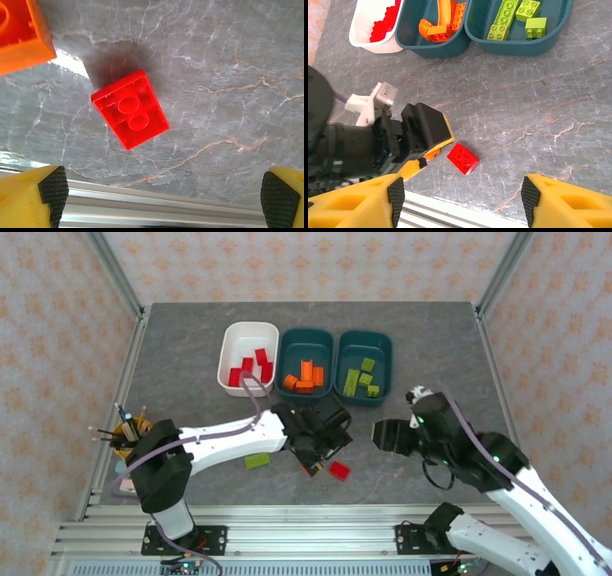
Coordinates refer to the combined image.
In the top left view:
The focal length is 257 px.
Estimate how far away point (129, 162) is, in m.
0.206
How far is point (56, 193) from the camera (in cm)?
8.6
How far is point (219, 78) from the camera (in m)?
0.190
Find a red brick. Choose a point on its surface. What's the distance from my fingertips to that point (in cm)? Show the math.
Where the fingertips would meet: at (164, 178), depth ≈ 9.4 cm
Red brick: at (129, 110), depth ≈ 14.7 cm
Forward = object depth - fingertip depth = 14.7 - 9.4 = 5.3 cm
Right of the fingertips ≈ -1.9 cm
Down from the fingertips ≈ -2.0 cm
Straight-line distance = √(forward² + right² + down²) = √(5.3² + (-1.9)² + (-2.0)²) = 6.0 cm
